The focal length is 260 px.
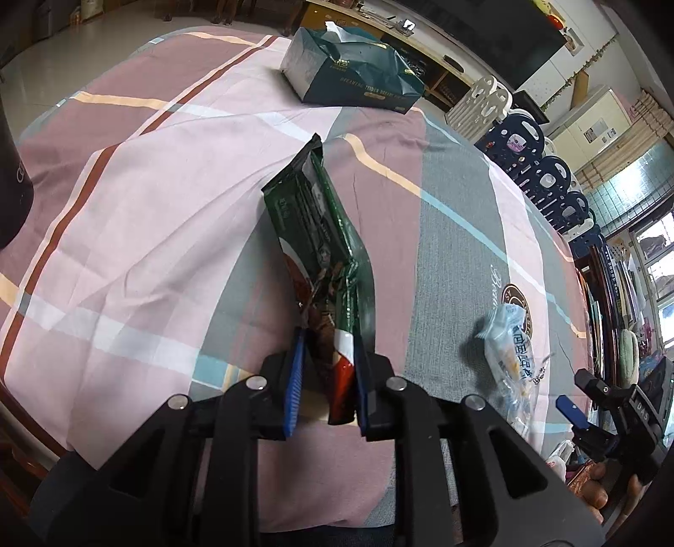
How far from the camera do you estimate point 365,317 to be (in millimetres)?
107

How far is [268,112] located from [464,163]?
0.29m

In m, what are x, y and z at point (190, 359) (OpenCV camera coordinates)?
(-0.068, 0.044, 0.111)

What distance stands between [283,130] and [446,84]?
7.376 ft

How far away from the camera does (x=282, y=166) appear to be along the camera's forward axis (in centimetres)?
16.5

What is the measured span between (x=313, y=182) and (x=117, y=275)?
0.12 metres

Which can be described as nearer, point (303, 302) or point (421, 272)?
point (303, 302)

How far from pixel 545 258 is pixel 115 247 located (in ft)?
1.91

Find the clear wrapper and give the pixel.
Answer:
[512,354]

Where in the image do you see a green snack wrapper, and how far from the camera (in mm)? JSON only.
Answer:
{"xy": [320, 236], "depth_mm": 120}

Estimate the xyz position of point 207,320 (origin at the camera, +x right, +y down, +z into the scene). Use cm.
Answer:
(-6.2, 2.6, 12.3)

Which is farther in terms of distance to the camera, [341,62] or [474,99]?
[474,99]

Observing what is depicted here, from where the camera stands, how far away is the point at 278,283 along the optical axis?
0.484 ft

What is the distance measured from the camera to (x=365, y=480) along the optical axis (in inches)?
4.53

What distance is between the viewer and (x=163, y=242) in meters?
0.11

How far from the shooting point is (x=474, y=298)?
0.704 feet

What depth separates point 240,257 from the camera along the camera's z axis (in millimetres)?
144

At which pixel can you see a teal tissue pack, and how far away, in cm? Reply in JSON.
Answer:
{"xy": [354, 76], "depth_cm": 20.9}

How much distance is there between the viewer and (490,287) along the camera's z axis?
0.768 feet

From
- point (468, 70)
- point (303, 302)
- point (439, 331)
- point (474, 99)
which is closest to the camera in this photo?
point (303, 302)
